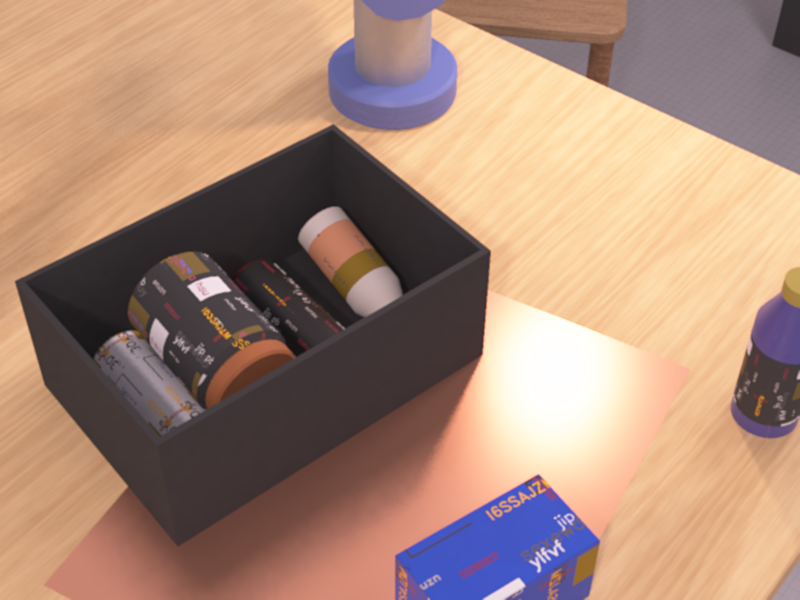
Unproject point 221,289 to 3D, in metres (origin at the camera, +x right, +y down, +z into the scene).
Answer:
(-0.133, -0.008, 0.987)

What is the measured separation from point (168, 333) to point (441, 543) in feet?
0.84

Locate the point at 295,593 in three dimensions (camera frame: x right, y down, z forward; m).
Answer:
(-0.075, 0.209, 0.945)

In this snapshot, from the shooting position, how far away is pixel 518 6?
2.27 meters

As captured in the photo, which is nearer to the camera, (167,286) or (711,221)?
(167,286)

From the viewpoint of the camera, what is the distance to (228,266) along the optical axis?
1.14 metres

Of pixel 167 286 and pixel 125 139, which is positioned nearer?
pixel 167 286

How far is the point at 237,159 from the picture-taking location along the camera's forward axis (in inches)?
50.35

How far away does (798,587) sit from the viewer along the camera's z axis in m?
2.00

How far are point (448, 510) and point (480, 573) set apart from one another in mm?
124

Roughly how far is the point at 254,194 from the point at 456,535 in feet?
1.18

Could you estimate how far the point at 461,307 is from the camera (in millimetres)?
1038

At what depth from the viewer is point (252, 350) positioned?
0.95 metres

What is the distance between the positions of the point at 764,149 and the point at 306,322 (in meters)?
1.90

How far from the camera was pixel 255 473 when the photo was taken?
0.98m

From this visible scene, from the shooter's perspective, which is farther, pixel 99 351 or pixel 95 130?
pixel 95 130

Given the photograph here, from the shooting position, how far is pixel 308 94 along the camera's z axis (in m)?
1.35
